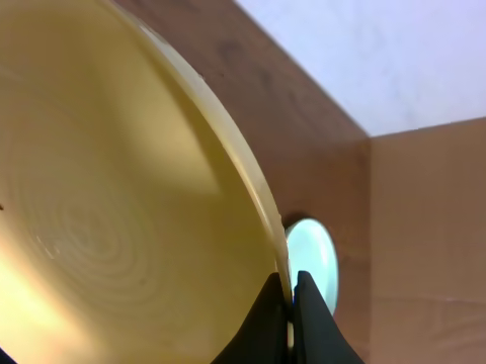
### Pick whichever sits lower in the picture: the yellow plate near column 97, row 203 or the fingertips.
the fingertips

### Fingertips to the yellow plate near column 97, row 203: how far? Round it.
7 centimeters

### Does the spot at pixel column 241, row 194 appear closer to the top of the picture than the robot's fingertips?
yes

